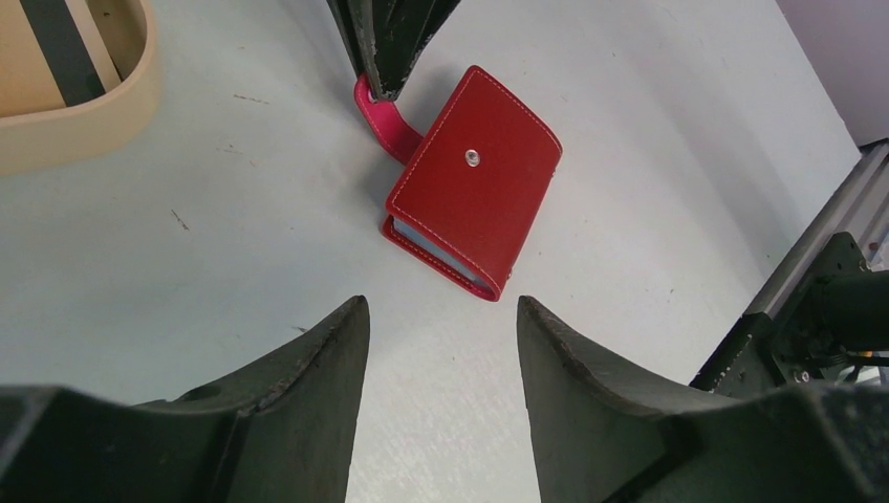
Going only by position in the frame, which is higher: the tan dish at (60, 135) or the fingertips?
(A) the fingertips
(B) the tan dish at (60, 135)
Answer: B
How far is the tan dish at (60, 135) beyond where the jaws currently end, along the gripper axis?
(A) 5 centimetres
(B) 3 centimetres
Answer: A
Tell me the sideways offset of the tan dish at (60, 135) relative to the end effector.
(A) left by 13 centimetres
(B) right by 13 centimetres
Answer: A
